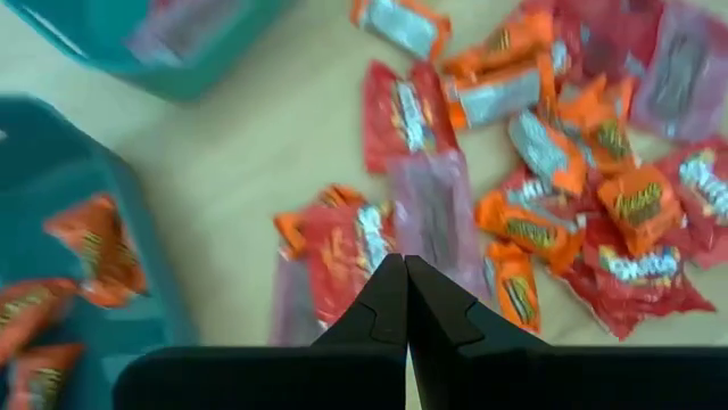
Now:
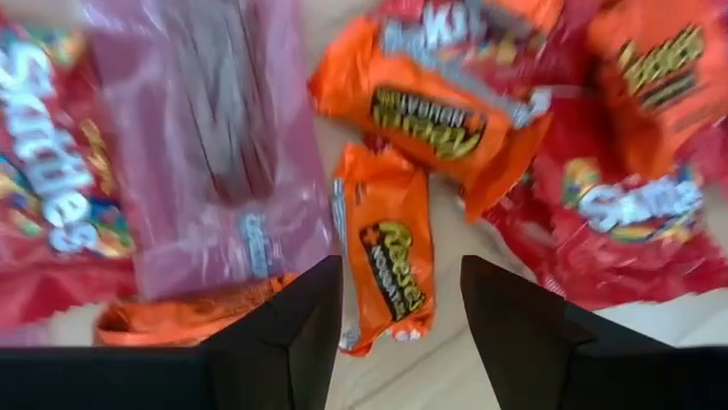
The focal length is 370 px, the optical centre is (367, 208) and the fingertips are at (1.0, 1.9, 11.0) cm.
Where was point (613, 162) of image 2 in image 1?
[622, 247]
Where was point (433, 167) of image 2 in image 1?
[534, 252]
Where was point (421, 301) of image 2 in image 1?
[534, 315]
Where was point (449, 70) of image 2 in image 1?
[537, 209]
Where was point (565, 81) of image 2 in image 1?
[593, 210]
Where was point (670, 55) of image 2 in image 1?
[643, 197]
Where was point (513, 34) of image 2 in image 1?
[564, 192]
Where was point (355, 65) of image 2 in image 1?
[496, 210]
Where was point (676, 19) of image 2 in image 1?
[642, 181]
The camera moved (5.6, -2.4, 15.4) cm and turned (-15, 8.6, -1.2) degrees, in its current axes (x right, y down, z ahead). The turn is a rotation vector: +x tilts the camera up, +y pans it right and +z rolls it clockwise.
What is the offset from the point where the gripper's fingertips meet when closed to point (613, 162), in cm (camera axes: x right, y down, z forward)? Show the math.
Same point in image 1: (622, 247)
Lens distortion: small
With the camera's turn undone = (622, 247) rotated by (15, -8.6, 1.2) degrees = (548, 155)
Disparity in x = 548 − 613 = -65 px
Pixels from centre = 548 − 367 = 181 px
Depth = (focal length × move right − pixels from centre × move ahead) ÷ disparity = (370 × 5.6 − 181 × 15.4) ÷ (-65) = (2072 − 2787.4) ÷ (-65) = -715.4 ÷ (-65) = 11.0 cm
Right of the camera = (x − centre x) × depth ÷ focal length = (613 − 367) × 11.0 ÷ 370 = 7.3 cm
Down from the camera = (y − centre y) × depth ÷ focal length = (162 − 208) × 11.0 ÷ 370 = -1.4 cm
Offset = (right, down, depth) − fingertips = (7.3, -1.4, 11.0) − (1.0, 1.9, 11.0) = (6.3, -3.3, 0.0) cm
If I closed now, would that point be between the fingertips? no
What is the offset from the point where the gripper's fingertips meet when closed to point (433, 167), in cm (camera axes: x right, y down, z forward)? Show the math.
Same point in image 1: (534, 252)
Lens distortion: small
With the camera's turn undone = (534, 252) rotated by (15, -8.6, 1.2) degrees = (471, 157)
Disparity in x = 471 − 433 = 38 px
Pixels from centre = 471 − 367 = 104 px
Depth = (focal length × move right − pixels from centre × move ahead) ÷ disparity = (370 × 5.6 − 104 × 15.4) ÷ 38 = (2072 − 1601.6) ÷ 38 = 470.4 ÷ 38 = 12.4 cm
Right of the camera = (x − centre x) × depth ÷ focal length = (433 − 367) × 12.4 ÷ 370 = 2.2 cm
Down from the camera = (y − centre y) × depth ÷ focal length = (167 − 208) × 12.4 ÷ 370 = -1.4 cm
Offset = (right, down, depth) − fingertips = (2.2, -1.4, 12.4) − (1.0, 1.9, 11.0) = (1.2, -3.3, 1.4) cm
If I closed now, would that point be between the fingertips? no
